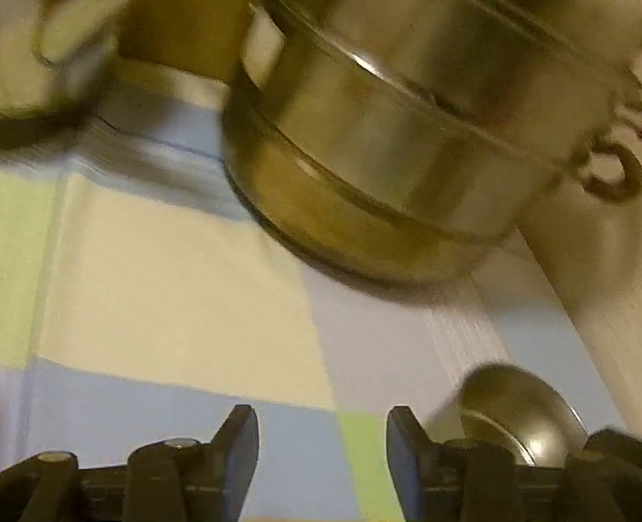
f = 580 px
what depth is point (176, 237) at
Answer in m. approximately 0.37m
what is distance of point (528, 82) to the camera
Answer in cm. approximately 32cm
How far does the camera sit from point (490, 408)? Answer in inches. approximately 14in
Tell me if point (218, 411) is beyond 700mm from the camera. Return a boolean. false
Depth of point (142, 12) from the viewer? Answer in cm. approximately 48cm
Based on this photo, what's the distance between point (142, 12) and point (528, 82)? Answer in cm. approximately 35cm
